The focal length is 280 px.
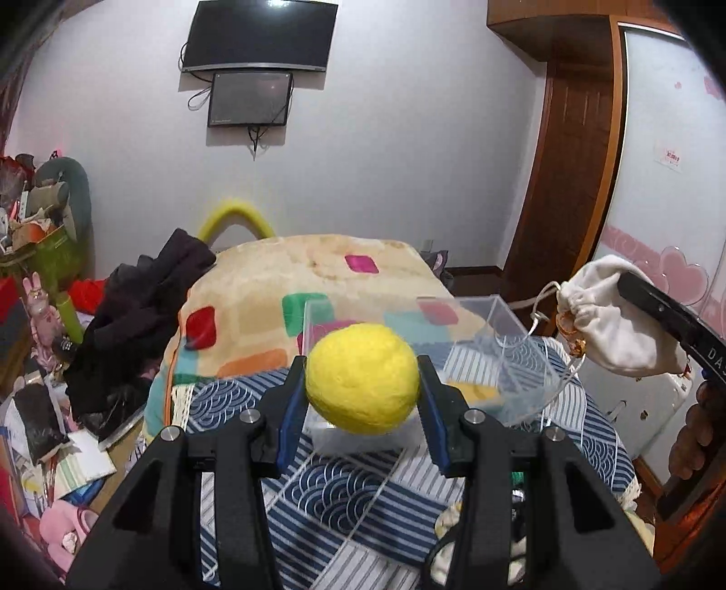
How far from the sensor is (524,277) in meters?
2.048

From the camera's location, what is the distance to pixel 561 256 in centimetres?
167.7

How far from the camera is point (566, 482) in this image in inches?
1.67

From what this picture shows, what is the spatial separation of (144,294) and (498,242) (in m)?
2.470

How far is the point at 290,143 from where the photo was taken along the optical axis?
126.7cm

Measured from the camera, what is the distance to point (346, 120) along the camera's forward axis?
1301 millimetres

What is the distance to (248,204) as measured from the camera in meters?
1.350

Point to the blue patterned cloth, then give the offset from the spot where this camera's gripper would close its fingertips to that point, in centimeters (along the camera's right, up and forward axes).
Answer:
(345, 499), offset (-1.6, -15.1, 7.0)

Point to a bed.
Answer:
(318, 268)

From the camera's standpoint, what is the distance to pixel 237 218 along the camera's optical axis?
1363mm

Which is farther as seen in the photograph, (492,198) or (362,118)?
(492,198)

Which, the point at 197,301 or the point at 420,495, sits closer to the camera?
the point at 420,495

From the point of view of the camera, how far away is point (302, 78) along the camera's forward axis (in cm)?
108.7

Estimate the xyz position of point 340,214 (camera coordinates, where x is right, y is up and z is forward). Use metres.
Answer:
(-0.136, 0.459, 1.591)

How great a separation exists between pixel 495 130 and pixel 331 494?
221.4cm

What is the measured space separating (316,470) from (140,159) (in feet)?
5.159

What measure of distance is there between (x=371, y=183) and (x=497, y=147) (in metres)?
1.072

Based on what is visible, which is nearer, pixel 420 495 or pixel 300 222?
pixel 420 495

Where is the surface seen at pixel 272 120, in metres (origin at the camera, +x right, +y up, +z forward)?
(-0.439, 0.828, 1.107)

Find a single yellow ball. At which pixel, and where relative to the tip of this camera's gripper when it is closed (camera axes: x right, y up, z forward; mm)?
(362, 379), offset (0, 5, -37)
